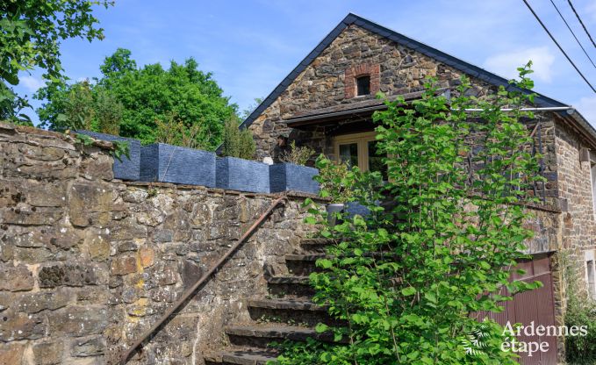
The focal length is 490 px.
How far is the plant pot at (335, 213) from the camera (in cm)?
634.4
